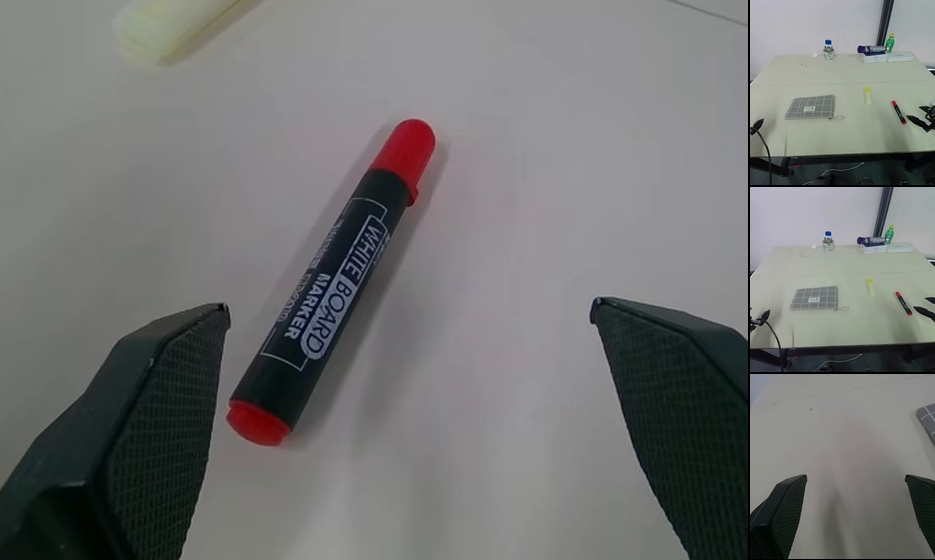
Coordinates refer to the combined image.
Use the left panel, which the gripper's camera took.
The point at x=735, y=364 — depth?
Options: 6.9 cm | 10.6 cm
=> 6.9 cm
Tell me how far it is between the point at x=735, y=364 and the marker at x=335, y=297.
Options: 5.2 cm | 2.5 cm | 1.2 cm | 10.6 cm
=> 10.6 cm
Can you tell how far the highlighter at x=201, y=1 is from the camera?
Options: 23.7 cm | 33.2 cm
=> 23.7 cm
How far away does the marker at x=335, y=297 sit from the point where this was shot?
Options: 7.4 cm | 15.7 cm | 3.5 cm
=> 15.7 cm
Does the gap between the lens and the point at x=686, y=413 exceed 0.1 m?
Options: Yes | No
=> No
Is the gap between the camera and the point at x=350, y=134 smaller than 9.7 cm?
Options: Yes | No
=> No
